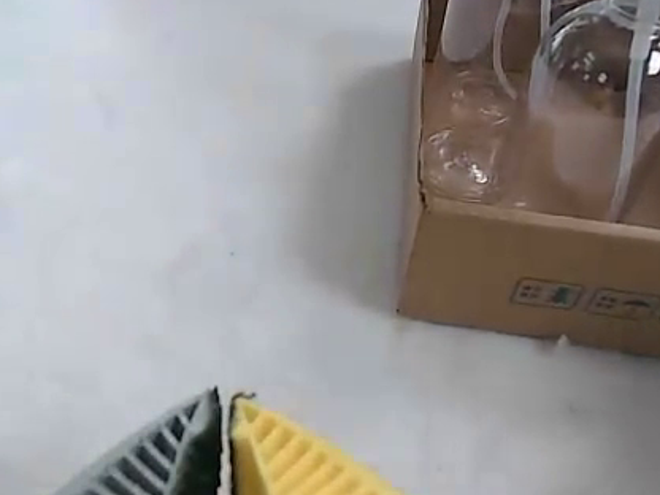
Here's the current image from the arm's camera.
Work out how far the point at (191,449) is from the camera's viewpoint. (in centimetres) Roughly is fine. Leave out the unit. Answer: 11
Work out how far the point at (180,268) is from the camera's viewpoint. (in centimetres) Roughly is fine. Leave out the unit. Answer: 25
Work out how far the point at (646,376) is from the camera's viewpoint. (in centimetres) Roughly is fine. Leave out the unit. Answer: 23
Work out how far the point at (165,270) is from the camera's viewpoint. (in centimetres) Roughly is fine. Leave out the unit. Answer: 25
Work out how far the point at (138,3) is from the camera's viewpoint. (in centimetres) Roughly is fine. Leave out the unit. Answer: 37
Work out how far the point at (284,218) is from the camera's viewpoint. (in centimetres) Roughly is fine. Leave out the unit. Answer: 27
